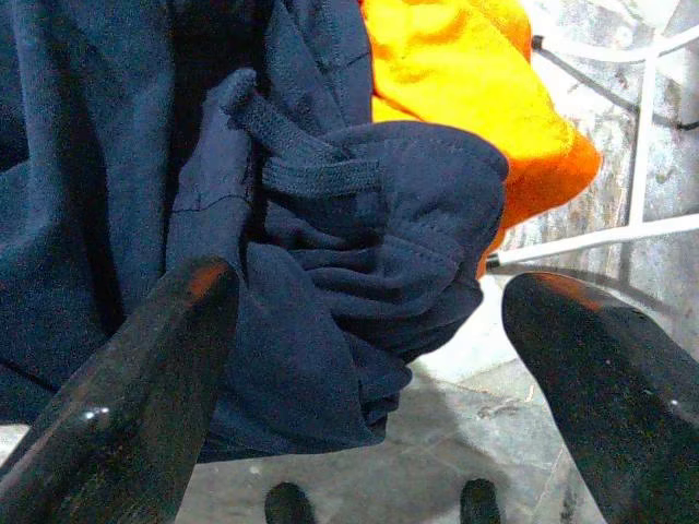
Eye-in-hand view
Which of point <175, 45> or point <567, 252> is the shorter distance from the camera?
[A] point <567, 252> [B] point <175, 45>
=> [B]
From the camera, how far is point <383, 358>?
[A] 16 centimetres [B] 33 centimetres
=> [A]
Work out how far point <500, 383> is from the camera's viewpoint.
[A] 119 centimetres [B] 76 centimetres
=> [B]
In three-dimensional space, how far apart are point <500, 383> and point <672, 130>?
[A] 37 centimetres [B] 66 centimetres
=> [B]
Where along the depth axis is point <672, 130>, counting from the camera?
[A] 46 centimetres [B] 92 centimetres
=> [B]
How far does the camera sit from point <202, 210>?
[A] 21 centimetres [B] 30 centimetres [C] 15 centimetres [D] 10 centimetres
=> [C]
